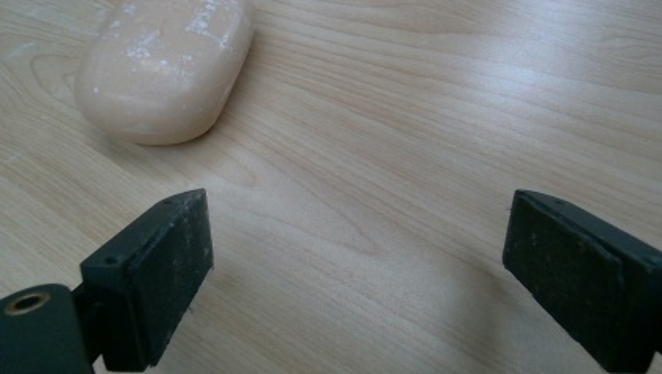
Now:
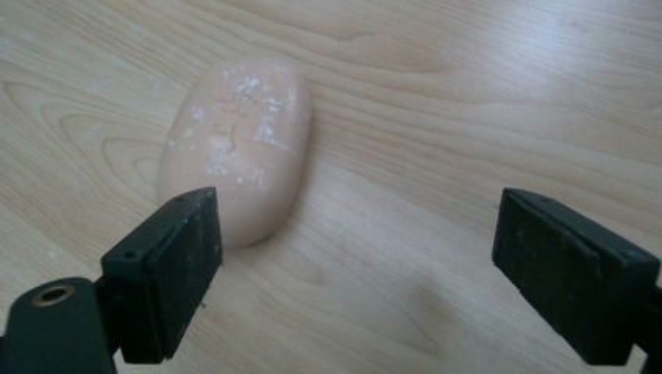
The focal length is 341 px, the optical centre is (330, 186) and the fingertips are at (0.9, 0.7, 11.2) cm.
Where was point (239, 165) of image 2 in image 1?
[165, 50]
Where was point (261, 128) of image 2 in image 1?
[194, 21]
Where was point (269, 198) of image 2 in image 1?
[195, 85]
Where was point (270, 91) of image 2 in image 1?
out of view
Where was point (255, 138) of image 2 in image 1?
[187, 29]
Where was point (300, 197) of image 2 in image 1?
[235, 105]
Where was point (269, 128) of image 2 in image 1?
[203, 22]
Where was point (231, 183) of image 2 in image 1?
[154, 64]
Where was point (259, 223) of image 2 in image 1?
[182, 109]
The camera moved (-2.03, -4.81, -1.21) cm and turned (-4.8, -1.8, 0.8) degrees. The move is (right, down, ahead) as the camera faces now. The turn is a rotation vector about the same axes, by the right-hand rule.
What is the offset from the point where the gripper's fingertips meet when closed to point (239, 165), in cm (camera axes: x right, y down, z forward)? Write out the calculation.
Match in image 1: (165, 50)
Lens distortion: small
Corrected for the turn = (165, 50) rotated by (4.8, 1.8, -0.8) degrees = (170, 20)
Disparity in y = 20 − 165 = -145 px
Pixels from centre = 20 − 186 = -166 px
Depth = (focal length × move down − pixels from centre × move ahead) ÷ disparity = (341 × (-4.81) − (-166) × (-1.21)) ÷ (-145) = (-1640.21 − 200.86) ÷ (-145) = -1841.07 ÷ (-145) = 12.7 cm
Right of the camera = (x − centre x) × depth ÷ focal length = (239 − 330) × 12.7 ÷ 341 = -3.4 cm
Down from the camera = (y − centre y) × depth ÷ focal length = (165 − 186) × 12.7 ÷ 341 = -0.8 cm
From the fingertips = (right, down, depth) − fingertips = (-3.4, -0.8, 12.7) − (0.9, 0.7, 11.2) = (-4.3, -1.5, 1.5) cm
Between the fingers? no
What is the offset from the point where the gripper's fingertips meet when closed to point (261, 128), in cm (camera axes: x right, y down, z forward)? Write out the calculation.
Match in image 1: (194, 21)
Lens distortion: small
Corrected for the turn = (194, 21) rotated by (4.8, 1.8, -0.8) degrees = (198, -12)
Disparity in y = -12 − 128 = -140 px
Pixels from centre = -12 − 186 = -198 px
Depth = (focal length × move down − pixels from centre × move ahead) ÷ disparity = (341 × (-4.81) − (-198) × (-1.21)) ÷ (-140) = (-1640.21 − 239.58) ÷ (-140) = -1879.79 ÷ (-140) = 13.4 cm
Right of the camera = (x − centre x) × depth ÷ focal length = (261 − 330) × 13.4 ÷ 341 = -2.7 cm
Down from the camera = (y − centre y) × depth ÷ focal length = (128 − 186) × 13.4 ÷ 341 = -2.3 cm
From the fingertips = (right, down, depth) − fingertips = (-2.7, -2.3, 13.4) − (0.9, 0.7, 11.2) = (-3.6, -3.0, 2.2) cm
Between the fingers? no
